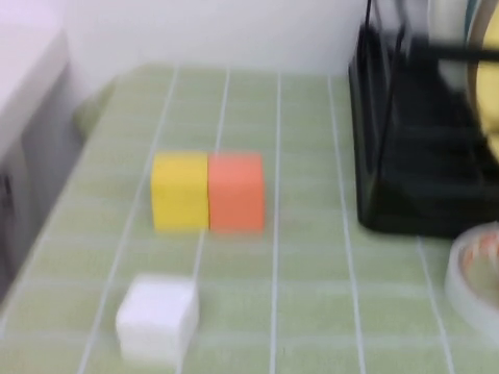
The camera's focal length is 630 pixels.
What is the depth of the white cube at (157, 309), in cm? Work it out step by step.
True size ≈ 4.2 cm
Edges: (153, 361), (161, 275)
Size in the image = √((161 − 153)² + (361 − 275)²) = 86 px
Distance = focal length × true size ÷ size in the image = 630 × 4.2 ÷ 86 = 30.8 cm
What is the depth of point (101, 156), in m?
0.46
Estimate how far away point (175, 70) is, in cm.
58.3
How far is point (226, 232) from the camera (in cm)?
39.2
